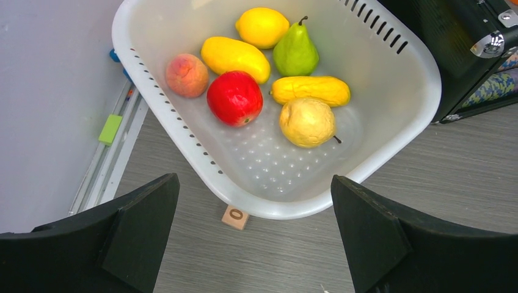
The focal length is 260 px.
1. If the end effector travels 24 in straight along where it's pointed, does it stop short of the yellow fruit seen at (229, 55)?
no
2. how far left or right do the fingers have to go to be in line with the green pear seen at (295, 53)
5.9 cm to the right
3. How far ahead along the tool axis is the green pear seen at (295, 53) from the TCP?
about 27.8 cm
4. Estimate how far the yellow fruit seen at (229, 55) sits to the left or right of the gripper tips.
4.1 cm to the left
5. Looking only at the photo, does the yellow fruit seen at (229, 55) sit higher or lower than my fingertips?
higher
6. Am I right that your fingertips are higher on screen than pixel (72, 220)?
yes
